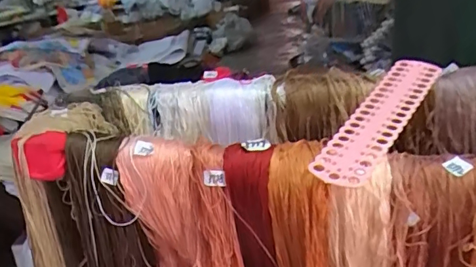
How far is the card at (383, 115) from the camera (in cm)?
52.7
